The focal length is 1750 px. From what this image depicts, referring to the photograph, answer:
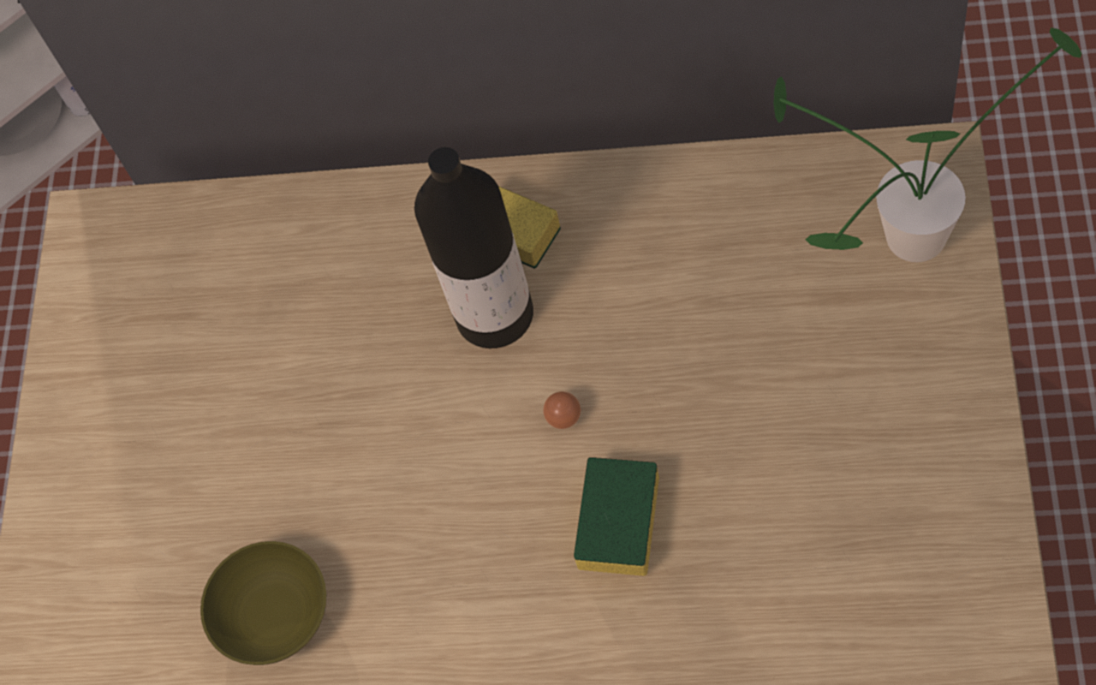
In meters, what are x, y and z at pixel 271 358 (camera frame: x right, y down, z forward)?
(-0.308, 0.018, 1.940)

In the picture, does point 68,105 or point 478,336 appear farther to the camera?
point 68,105

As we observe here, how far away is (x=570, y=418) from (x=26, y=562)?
1.978 feet

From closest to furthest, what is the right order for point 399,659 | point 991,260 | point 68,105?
1. point 399,659
2. point 991,260
3. point 68,105

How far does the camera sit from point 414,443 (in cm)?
187.0

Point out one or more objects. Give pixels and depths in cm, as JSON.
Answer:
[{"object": "ball", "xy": [562, 410], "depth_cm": 182.3}, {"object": "sponge", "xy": [616, 516], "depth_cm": 176.3}]

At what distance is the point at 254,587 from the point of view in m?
1.813

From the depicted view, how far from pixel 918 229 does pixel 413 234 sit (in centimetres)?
56.6

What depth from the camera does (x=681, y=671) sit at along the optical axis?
172.0 cm

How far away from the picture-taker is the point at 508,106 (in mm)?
2250

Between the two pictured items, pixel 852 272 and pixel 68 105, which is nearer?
pixel 852 272

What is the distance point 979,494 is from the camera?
176.3 cm

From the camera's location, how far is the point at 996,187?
2.824 m

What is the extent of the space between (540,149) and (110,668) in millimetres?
917

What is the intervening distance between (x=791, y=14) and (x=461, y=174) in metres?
0.607

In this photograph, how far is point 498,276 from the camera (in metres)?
1.785

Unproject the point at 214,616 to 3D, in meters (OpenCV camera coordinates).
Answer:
(-0.341, 0.281, 1.785)

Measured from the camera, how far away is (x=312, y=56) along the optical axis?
215.1 centimetres
